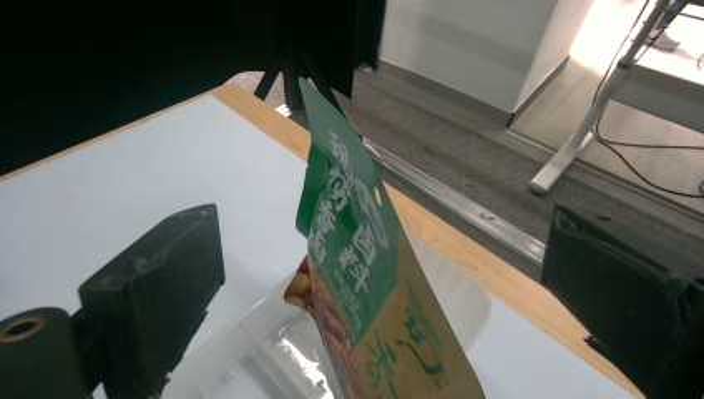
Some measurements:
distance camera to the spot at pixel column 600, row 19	249.3cm
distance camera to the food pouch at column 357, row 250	19.7cm
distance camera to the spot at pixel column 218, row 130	52.5cm
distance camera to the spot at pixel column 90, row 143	49.9cm
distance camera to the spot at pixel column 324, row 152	20.8cm
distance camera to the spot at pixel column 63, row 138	97.3cm
